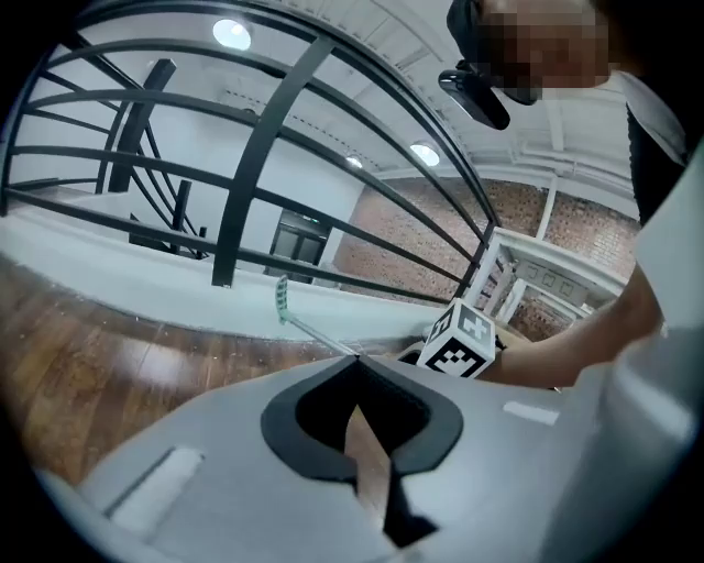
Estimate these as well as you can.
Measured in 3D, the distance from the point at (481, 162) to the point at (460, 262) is seven feet.
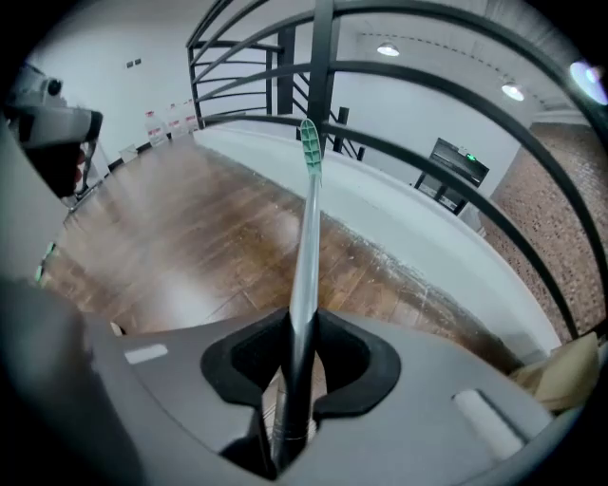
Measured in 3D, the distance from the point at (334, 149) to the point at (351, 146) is two feet.
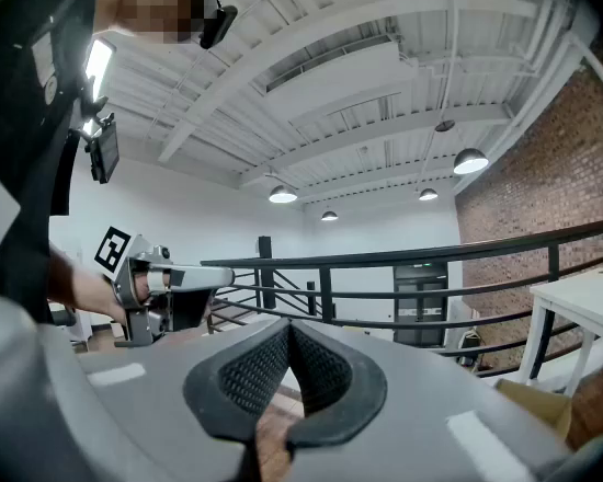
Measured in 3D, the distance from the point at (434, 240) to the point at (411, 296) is sixteen feet.
